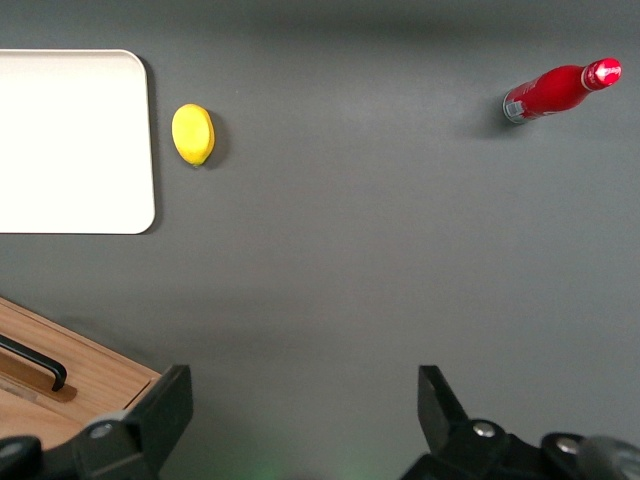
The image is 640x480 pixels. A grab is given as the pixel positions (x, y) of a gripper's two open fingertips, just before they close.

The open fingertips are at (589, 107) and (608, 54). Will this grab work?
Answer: Yes

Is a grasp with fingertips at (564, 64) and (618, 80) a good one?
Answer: Yes

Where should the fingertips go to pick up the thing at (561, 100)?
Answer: [[575, 59], [586, 104]]

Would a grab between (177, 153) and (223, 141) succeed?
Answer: Yes

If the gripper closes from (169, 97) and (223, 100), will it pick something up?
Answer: No

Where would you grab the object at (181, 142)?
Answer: [[195, 166], [203, 105]]

